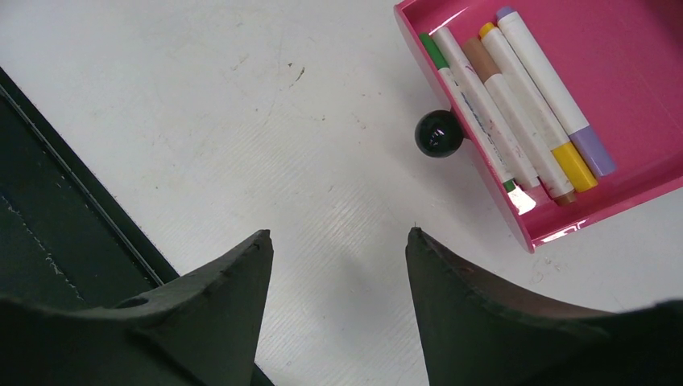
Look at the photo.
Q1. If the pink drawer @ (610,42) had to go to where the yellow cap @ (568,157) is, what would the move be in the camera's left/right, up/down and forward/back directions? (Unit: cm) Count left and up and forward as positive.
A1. [+2.9, -7.1, -0.5]

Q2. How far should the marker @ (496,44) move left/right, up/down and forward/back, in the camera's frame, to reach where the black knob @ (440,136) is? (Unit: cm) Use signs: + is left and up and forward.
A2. [+3.9, -6.1, -0.8]

